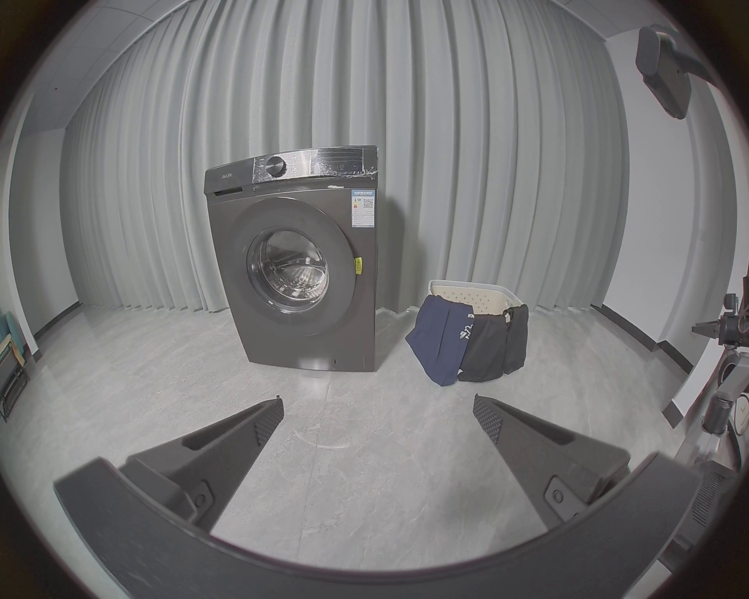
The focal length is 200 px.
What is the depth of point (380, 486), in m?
0.439
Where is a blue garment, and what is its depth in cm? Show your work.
Location: (438, 340)
Opposite edges: (410, 331), (466, 348)
Span in pixels = √((466 − 410)² + (348 − 331)²) = 59 px
Physical span ≈ 21.4 cm
Distance from the camera = focal length × physical span ÷ span in pixels = 200 × 21.4 ÷ 59 = 72.5 cm
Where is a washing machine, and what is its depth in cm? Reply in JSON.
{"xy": [292, 217], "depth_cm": 54.6}
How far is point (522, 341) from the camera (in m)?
0.658
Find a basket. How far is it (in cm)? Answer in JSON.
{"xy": [487, 298], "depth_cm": 89.0}
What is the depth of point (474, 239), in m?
1.089
